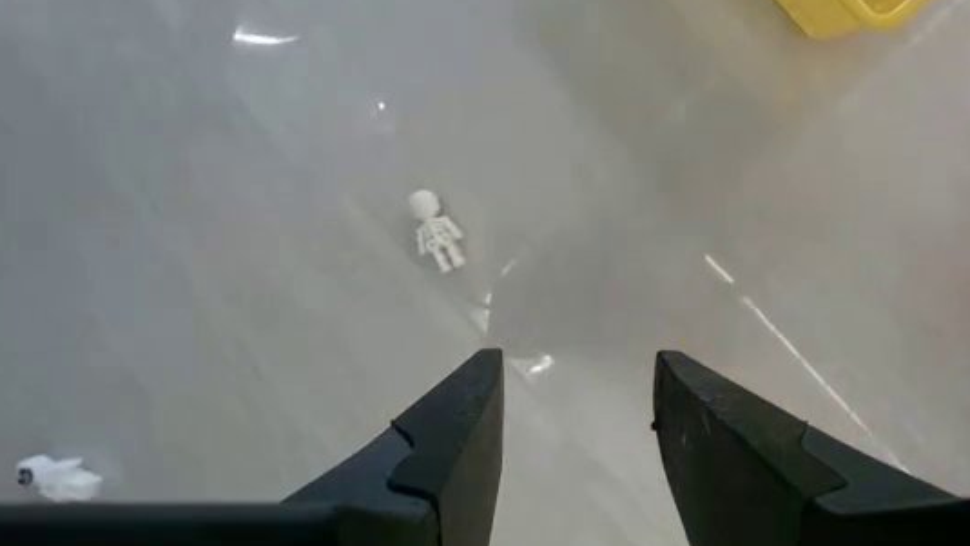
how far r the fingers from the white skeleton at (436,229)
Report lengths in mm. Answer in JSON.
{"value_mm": 146}

